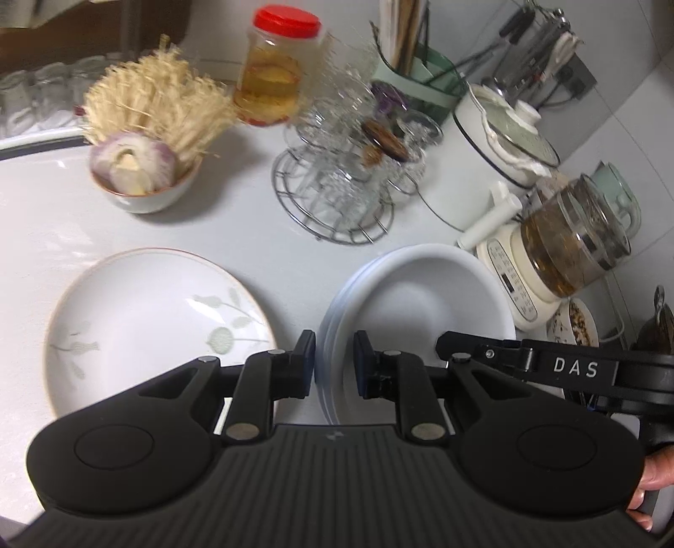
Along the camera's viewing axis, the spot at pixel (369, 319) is 188 millimeters out.
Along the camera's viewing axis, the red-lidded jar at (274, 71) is 362 millimeters out.
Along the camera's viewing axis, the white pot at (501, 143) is 344 millimeters out.
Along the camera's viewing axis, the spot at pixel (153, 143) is 217 millimeters out.
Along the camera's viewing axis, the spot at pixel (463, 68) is 465 millimeters out.
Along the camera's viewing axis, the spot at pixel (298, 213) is 366 millimeters out.
